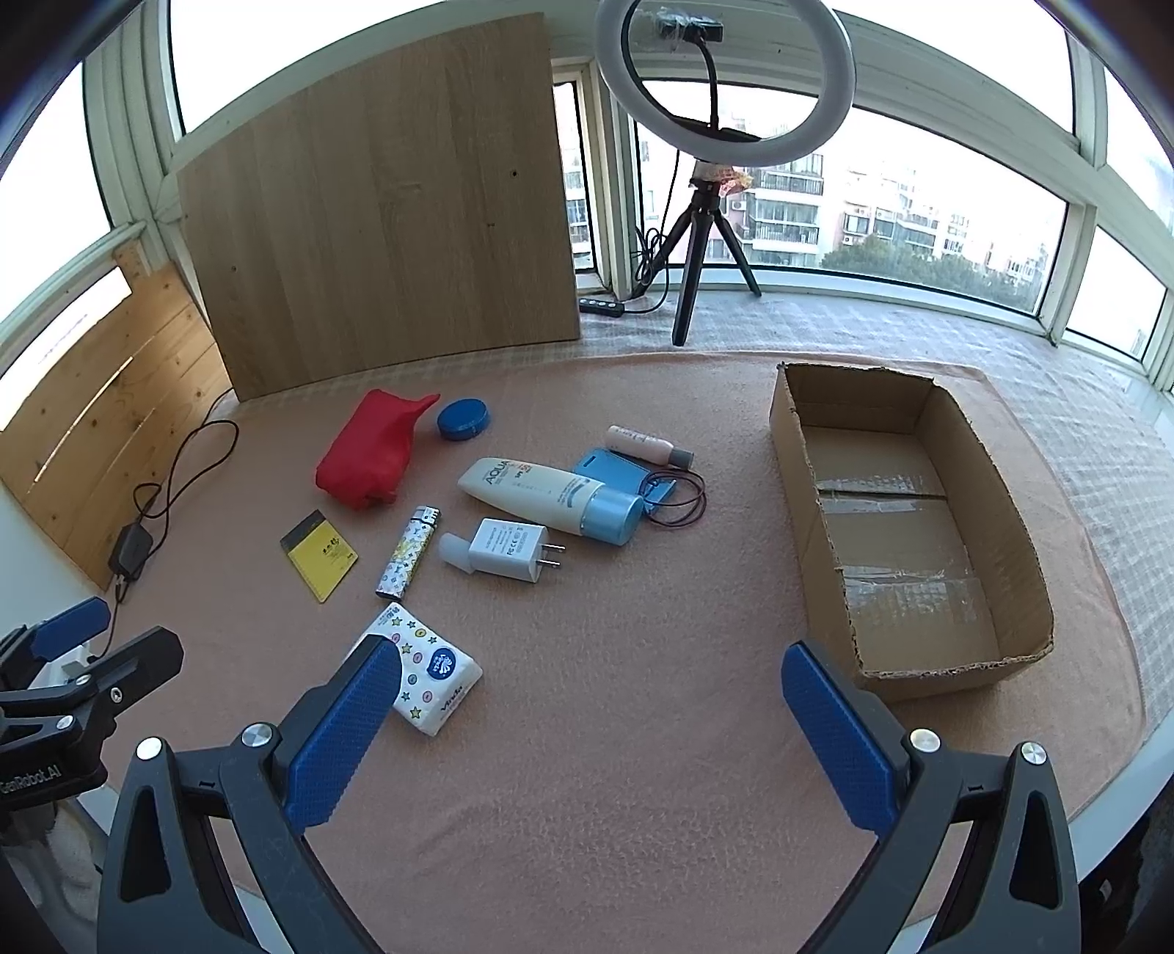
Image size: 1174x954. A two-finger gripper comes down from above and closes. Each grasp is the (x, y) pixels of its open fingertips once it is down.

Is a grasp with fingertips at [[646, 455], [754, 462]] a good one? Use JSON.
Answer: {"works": false, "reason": "finger_hits_object"}

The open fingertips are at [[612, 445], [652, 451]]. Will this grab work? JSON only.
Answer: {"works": false, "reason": "too_narrow"}

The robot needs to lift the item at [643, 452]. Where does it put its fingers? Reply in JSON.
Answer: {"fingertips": [[596, 448], [703, 456]]}

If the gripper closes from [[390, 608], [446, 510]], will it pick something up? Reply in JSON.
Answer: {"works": true}

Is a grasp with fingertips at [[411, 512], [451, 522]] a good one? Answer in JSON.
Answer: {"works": true}

